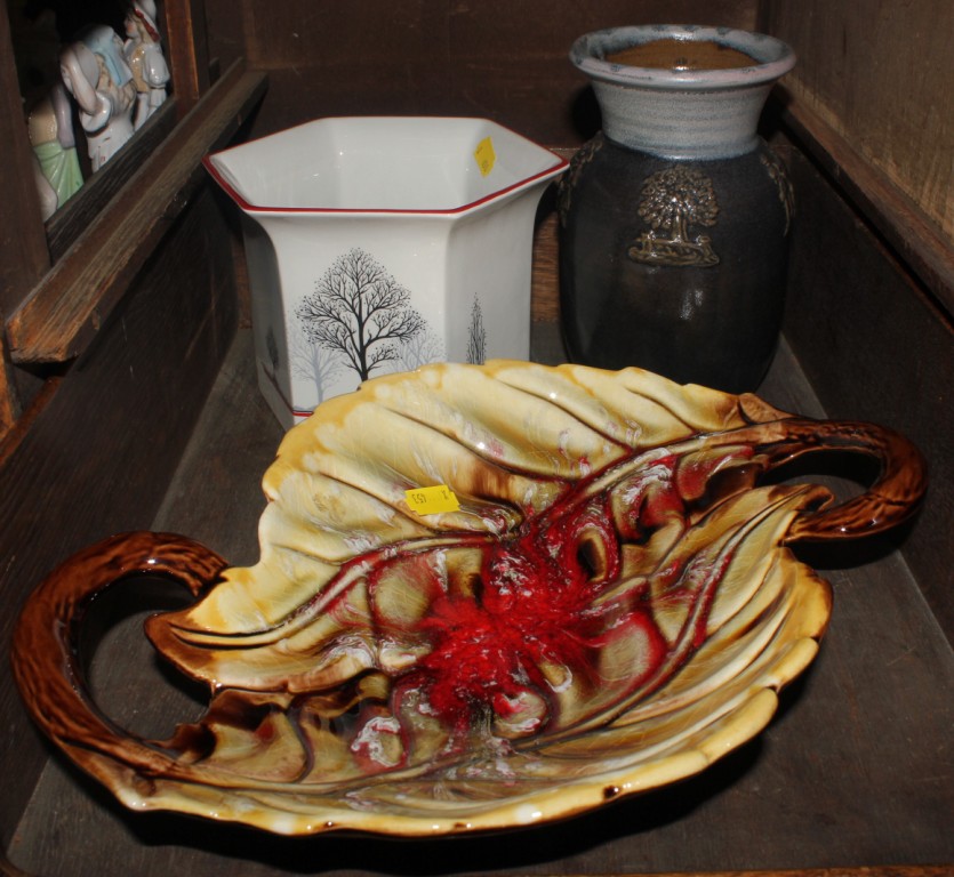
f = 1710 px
Any idea how wide the hexagonal ceramic vase at (383, 247) is? Use centimeters. Answer in a sentence. The physical width of the hexagonal ceramic vase at (383, 247) comes out to 20.0 cm.
For a 20 cm opening, is the brown stoneware vase at (676, 207) narrow enough? Reply YES or NO. YES.
What is the maximum extent of the brown stoneware vase at (676, 207)? Use centimeters. Answer in a sentence. The physical length of the brown stoneware vase at (676, 207) comes to roughly 20.6 cm.
Not the pixel distance, the real one: how far is the leaf-shaped pottery dish at (473, 602) from the brown stoneware vase at (676, 207)? Use centimeters. Answer in a sentence. Measured in 3D, the distance from the leaf-shaped pottery dish at (473, 602) to the brown stoneware vase at (676, 207) is 27.4 cm.
